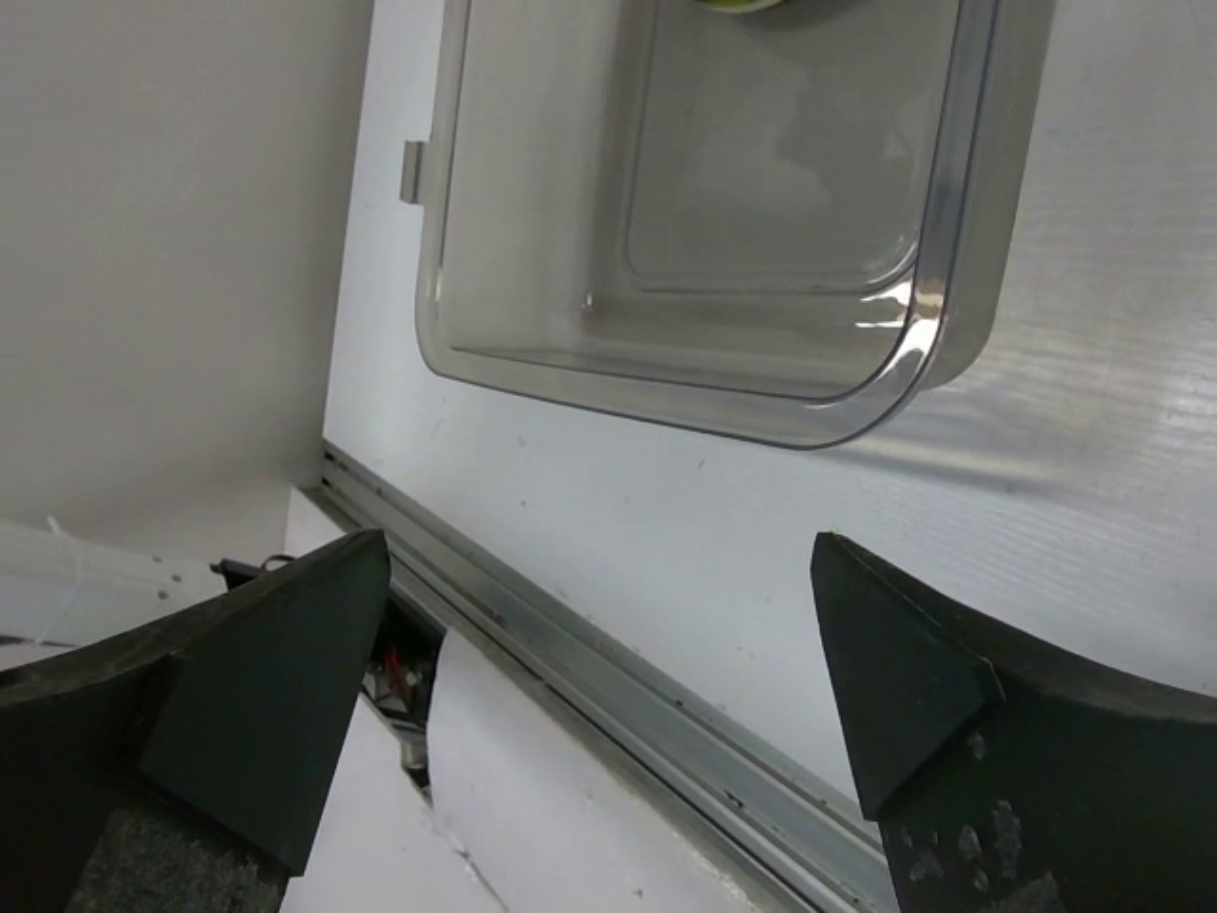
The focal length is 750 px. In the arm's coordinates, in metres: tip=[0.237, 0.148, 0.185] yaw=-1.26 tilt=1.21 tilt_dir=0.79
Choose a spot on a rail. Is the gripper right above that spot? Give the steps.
Rail: pixel (628, 695)
Spot straight below the gripper: (994, 542)
Error right in the image ~ -0.202 m
Error up in the image ~ -0.083 m
Image right, in the arm's axes = (cos(yaw), sin(yaw)) = (cos(-1.26), sin(-1.26)) = (0.306, -0.952)
Image up, in the arm's axes = (-sin(yaw), cos(yaw)) = (0.952, 0.306)
Move = error right * image right + error up * image up = -0.202 * (0.306, -0.952) + (-0.083) * (0.952, 0.306) = (-0.141, 0.167) m
Goal = tip + move = (0.237, 0.148) + (-0.141, 0.167) = (0.096, 0.315) m
Length of the move = sqrt((-0.141)**2 + 0.167**2) = 0.219 m
Lined up (within 0.02 m)? 0.219 >= 0.02, so no
